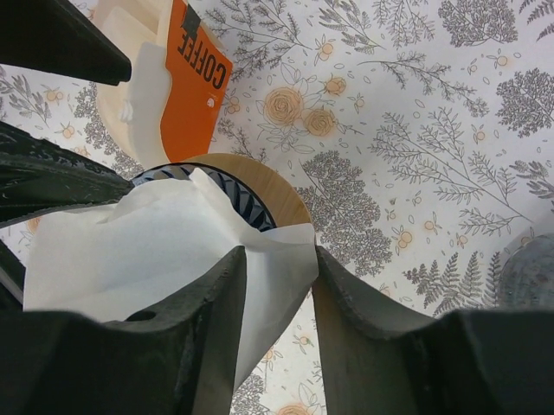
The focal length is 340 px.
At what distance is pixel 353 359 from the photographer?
0.202 feet

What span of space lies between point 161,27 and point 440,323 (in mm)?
266

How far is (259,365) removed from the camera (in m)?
0.353

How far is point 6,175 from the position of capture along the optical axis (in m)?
0.102

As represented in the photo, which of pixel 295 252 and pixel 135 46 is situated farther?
pixel 135 46

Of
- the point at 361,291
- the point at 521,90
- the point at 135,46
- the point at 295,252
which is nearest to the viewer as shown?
the point at 361,291

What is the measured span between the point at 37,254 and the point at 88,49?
0.298 ft

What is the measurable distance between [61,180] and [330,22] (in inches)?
12.30

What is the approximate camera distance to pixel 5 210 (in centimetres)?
11.7

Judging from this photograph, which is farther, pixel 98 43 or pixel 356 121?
pixel 356 121

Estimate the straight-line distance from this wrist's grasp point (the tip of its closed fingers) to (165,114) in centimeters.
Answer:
18.0

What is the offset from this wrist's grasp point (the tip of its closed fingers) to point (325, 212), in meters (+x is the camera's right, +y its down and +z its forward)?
(0.046, -0.018, 0.191)

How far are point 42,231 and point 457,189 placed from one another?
0.326 meters

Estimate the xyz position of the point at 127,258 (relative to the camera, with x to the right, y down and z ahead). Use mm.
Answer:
(-67, 21, 149)

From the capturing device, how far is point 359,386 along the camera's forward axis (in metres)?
0.061

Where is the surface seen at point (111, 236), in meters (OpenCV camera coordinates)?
(-0.073, 0.011, 0.146)

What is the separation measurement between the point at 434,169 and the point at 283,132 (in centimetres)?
15.1

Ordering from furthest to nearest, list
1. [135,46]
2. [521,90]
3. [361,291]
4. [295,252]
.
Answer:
[521,90]
[135,46]
[295,252]
[361,291]

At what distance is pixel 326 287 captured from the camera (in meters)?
0.103

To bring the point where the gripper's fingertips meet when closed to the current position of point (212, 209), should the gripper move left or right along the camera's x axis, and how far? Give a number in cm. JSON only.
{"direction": "left", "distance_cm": 2.7}

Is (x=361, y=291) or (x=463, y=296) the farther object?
(x=463, y=296)

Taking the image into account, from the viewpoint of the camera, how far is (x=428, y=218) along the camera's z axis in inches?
12.85

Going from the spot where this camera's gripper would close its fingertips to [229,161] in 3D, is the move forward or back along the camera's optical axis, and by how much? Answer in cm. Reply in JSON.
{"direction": "forward", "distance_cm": 5.5}

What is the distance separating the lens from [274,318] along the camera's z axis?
139 mm

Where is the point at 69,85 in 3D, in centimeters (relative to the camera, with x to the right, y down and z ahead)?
(-23.9, -14.3, 38.0)

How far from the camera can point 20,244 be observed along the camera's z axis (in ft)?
1.282

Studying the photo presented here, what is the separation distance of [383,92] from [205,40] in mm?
173
